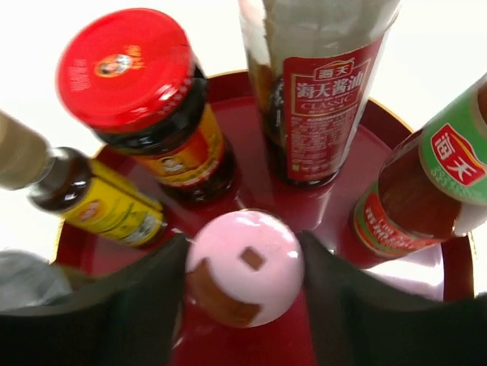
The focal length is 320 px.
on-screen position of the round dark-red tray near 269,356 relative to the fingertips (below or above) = Below
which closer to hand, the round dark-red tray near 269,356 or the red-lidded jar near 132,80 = The red-lidded jar
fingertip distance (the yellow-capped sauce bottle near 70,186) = 91mm
